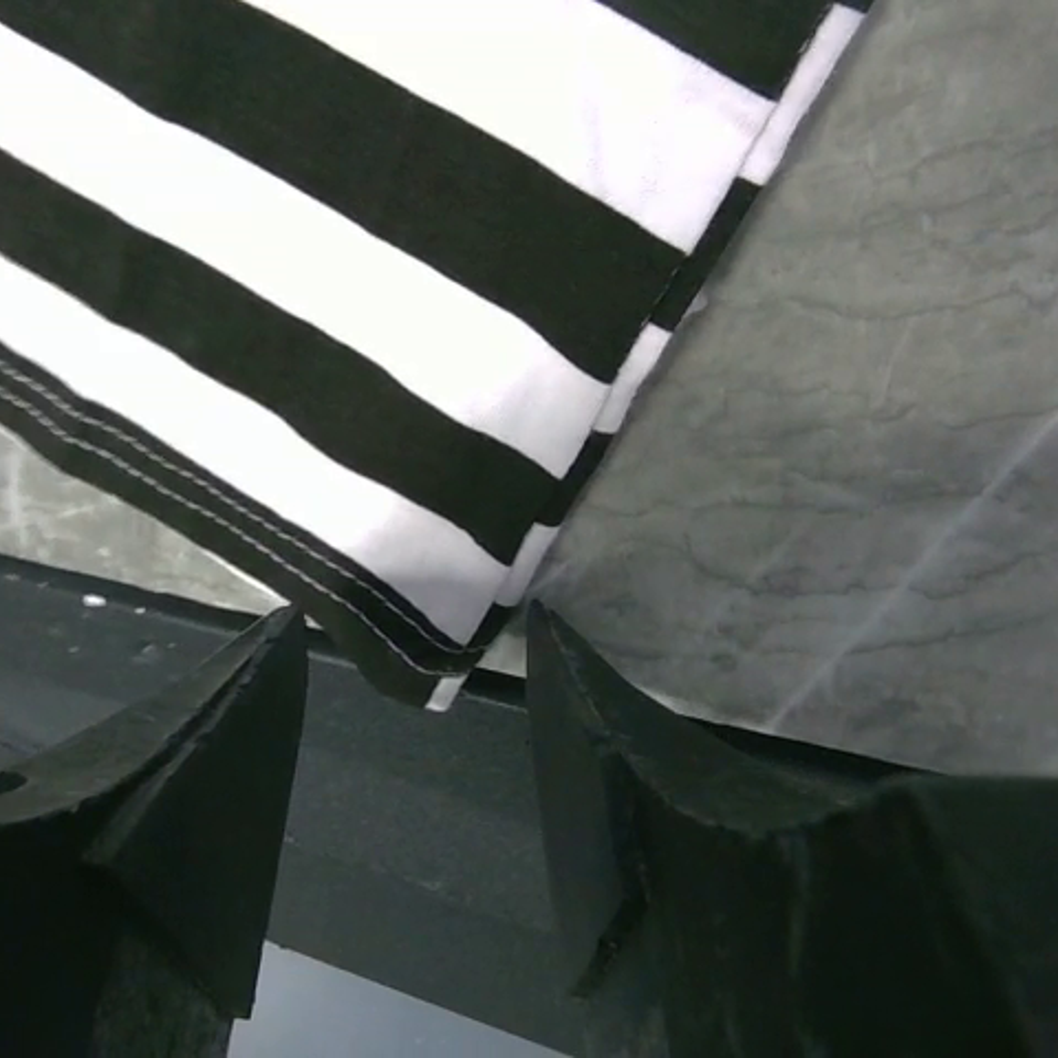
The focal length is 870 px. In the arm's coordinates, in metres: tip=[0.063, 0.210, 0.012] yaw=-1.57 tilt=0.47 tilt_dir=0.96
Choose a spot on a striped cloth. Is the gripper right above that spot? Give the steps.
Striped cloth: at (327, 276)
Where the gripper would land: (427, 613)
Gap right in the image ≈ -0.017 m
Gap up in the image ≈ 0.058 m
Image right, in the arm's axes = (cos(yaw), sin(yaw)) = (cos(-1.57), sin(-1.57)) = (0.001, -1.000)
Image up, in the arm's axes = (-sin(yaw), cos(yaw)) = (1.000, 0.001)
Move = gap right × image right + gap up × image up = -0.017 × (0.001, -1.000) + 0.058 × (1.000, 0.001) = (0.058, 0.017) m
Target = tip + move = (0.063, 0.210) + (0.058, 0.017) = (0.121, 0.227) m
Distance to move = √(0.058² + 0.017²) = 0.060 m
Lined up (within 0.02 m)? 0.060 ≥ 0.02, so no
